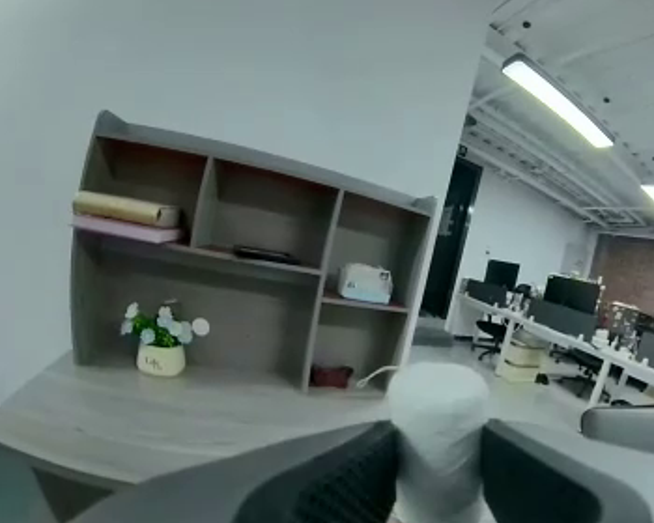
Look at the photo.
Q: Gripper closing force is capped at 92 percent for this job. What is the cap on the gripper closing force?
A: The gripper closing force is capped at 92 percent.
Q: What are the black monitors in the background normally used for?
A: Displaying a computer's screen
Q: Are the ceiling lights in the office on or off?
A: On
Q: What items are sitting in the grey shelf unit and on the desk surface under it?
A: Two books, a dark flat object, a pale box, a dark red item, a white cable and a potted plant
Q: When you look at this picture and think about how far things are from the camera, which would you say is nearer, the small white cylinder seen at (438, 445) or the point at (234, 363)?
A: the small white cylinder seen at (438, 445)
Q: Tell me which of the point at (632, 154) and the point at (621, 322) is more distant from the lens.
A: the point at (632, 154)
